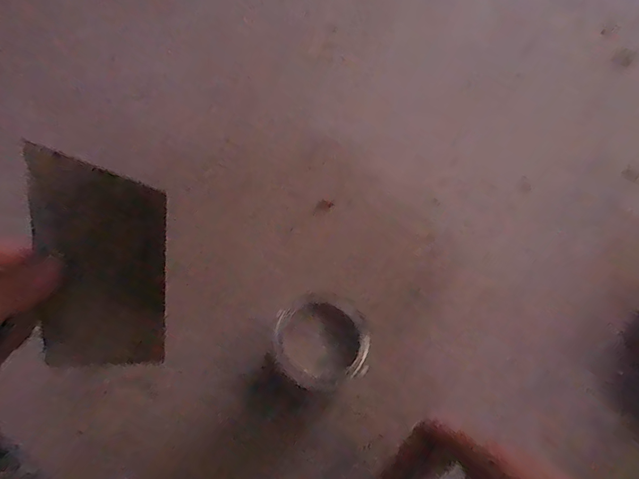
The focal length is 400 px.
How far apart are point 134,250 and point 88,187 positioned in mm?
46

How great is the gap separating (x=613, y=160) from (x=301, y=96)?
81.6 cm

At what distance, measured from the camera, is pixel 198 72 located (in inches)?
42.50

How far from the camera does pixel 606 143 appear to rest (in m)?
1.044

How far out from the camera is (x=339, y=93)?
3.824ft

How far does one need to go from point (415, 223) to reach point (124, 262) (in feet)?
2.510

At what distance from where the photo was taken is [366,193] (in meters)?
0.974

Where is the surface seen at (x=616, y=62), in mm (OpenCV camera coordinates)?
(894, -531, 1236)

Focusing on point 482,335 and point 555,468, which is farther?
point 482,335

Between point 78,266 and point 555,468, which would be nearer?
point 78,266

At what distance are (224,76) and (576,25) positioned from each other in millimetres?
1155

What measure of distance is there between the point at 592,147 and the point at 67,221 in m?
1.208

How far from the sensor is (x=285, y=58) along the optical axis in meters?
1.162

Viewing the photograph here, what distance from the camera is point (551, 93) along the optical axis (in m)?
1.138

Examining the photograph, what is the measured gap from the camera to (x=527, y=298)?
3.018 feet

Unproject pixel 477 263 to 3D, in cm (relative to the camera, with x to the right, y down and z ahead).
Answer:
(35.6, 5.5, 92.1)

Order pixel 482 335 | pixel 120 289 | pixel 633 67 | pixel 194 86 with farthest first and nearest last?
pixel 633 67
pixel 194 86
pixel 482 335
pixel 120 289

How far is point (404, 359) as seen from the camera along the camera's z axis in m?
0.800

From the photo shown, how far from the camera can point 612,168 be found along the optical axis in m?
1.021

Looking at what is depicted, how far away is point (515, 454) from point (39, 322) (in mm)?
803

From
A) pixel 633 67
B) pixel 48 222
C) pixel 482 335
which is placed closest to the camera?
pixel 48 222

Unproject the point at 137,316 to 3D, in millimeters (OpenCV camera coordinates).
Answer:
(-121, 51, 266)

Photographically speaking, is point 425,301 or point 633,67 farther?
point 633,67
